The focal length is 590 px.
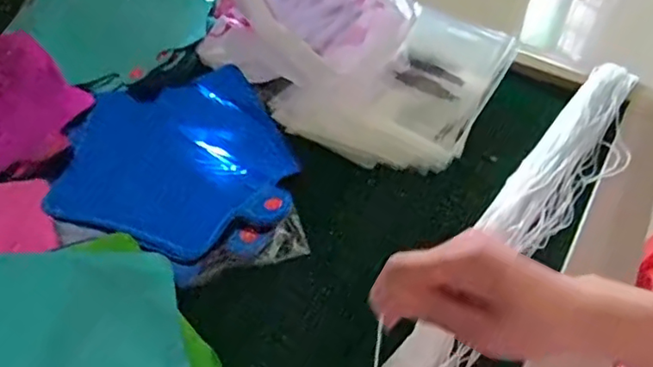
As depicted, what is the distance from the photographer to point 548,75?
26.39 inches

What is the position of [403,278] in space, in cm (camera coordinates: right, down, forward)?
(4.0, 5.0, 30.6)

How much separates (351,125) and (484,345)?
0.326 meters

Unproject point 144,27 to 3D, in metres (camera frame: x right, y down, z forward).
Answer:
(-0.245, -0.210, 0.790)

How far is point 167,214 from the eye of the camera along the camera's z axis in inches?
21.49

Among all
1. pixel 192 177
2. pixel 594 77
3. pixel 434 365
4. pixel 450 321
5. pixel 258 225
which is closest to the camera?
pixel 450 321

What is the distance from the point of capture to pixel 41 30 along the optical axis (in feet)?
2.667

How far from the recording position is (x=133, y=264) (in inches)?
19.85

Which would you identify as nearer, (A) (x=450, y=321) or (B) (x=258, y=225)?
(A) (x=450, y=321)

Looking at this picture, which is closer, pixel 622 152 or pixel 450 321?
pixel 450 321

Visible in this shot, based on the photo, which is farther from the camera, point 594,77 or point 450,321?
point 594,77

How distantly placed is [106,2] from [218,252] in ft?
1.549

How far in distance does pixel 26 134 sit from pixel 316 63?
316 mm

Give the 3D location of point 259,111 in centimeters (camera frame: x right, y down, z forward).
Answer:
(-7.3, -7.9, 64.4)

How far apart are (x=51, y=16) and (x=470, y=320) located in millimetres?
746

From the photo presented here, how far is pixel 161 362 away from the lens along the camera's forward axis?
0.457 m

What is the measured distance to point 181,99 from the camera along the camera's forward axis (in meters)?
0.660

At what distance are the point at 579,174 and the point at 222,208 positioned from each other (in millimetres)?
343

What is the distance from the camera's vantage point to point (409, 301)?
308mm

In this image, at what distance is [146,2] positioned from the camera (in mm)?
791

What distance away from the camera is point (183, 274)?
1.664 feet

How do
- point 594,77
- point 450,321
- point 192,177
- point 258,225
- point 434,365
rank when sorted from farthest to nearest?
point 594,77 > point 192,177 > point 258,225 > point 434,365 > point 450,321
